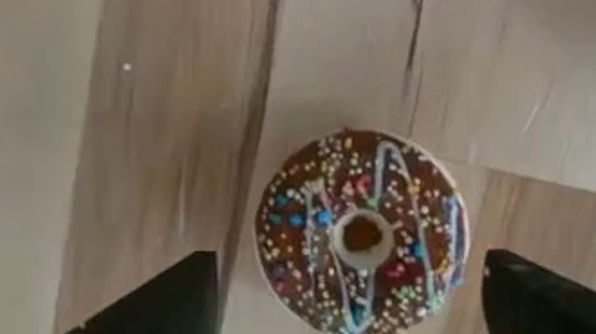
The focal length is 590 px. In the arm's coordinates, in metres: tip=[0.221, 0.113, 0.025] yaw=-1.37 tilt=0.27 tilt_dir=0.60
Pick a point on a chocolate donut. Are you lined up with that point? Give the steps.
Chocolate donut: pixel (362, 224)
Where the gripper would land: (358, 248)
Error right in the picture: about 0.001 m
Error up in the picture: about 0.005 m
Picture right, in the arm's axes = (cos(yaw), sin(yaw)) = (cos(-1.37), sin(-1.37)) = (0.199, -0.980)
Picture up, in the arm's axes = (-sin(yaw), cos(yaw)) = (0.980, 0.199)
Move = error right * picture right + error up * picture up = 0.001 * (0.199, -0.980) + 0.005 * (0.980, 0.199) = (0.005, 0.000) m
New position = tip + move = (0.221, 0.113) + (0.005, 0.000) = (0.226, 0.113) m
Length of the move = sqrt(0.005^2 + 0.000^2) = 0.005 m
Lined up (within 0.02 m)? 0.005 < 0.02, so yes
